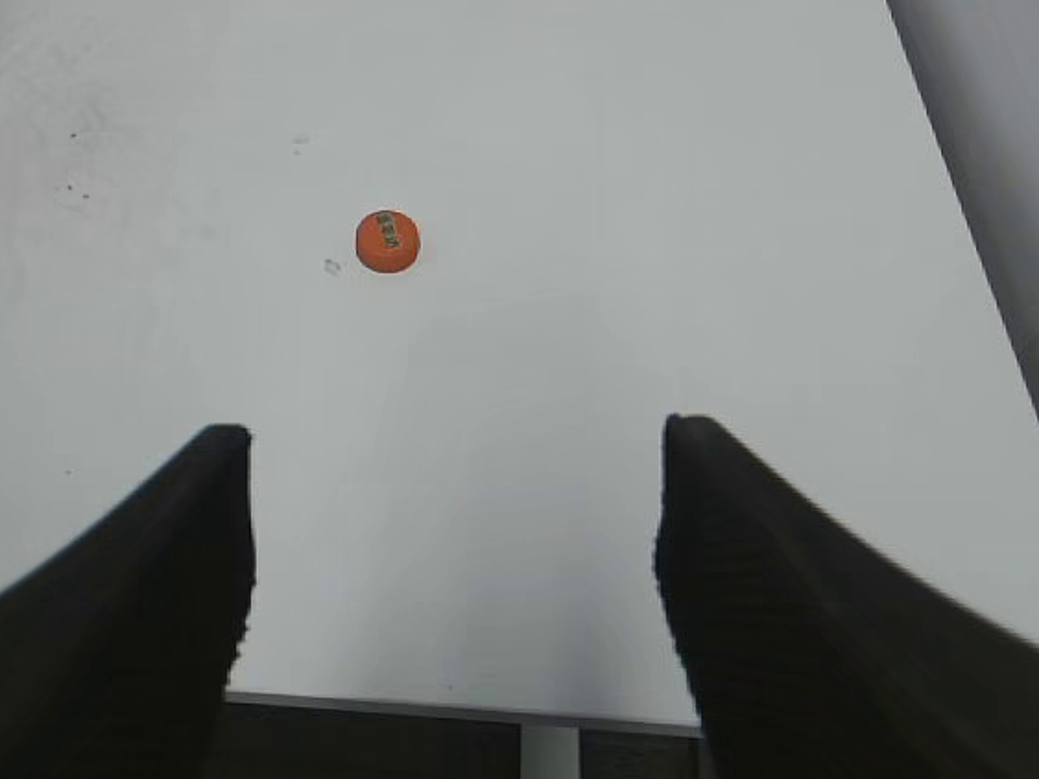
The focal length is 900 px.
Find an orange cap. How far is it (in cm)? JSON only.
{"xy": [386, 235], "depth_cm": 41.3}
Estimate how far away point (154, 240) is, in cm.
41.7
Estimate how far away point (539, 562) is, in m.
0.345
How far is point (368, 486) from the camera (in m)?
0.356
